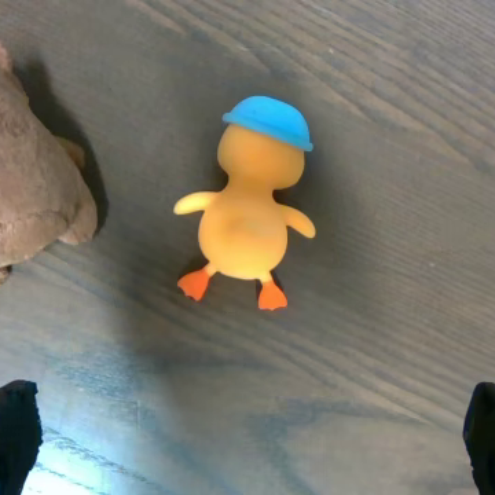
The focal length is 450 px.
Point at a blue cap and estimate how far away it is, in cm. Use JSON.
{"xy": [260, 114], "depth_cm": 24.1}
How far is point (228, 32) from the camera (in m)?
0.30
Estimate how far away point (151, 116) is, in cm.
27.9
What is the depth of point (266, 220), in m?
0.24
